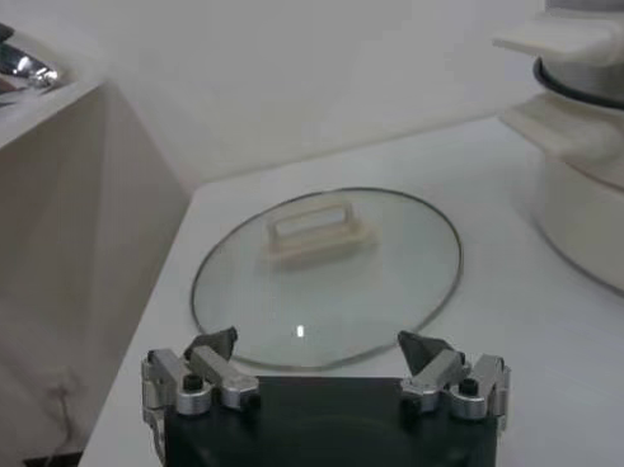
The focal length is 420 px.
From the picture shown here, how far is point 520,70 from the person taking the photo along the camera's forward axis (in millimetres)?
598

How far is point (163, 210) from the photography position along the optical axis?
27.96 inches

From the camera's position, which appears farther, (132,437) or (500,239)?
(500,239)

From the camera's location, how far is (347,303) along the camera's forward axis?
387 millimetres

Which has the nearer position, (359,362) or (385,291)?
(359,362)

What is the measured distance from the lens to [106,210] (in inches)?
27.82

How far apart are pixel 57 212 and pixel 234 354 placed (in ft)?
1.712

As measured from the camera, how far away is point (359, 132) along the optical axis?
0.642 metres

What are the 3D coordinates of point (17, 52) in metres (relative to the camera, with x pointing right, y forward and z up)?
(-0.379, 0.525, 0.232)

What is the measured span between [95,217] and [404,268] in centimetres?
55.9

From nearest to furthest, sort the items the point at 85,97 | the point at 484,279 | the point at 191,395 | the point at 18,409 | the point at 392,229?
the point at 191,395
the point at 484,279
the point at 392,229
the point at 85,97
the point at 18,409

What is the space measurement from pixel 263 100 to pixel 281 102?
2.6 centimetres

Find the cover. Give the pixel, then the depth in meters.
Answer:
(327,274), 0.427 meters

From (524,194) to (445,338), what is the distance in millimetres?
212

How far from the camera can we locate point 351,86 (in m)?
0.605

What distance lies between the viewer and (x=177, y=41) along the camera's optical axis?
56.7 centimetres

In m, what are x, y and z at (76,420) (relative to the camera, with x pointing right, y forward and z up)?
(-0.595, 1.033, -0.474)

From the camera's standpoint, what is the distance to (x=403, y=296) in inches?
14.91
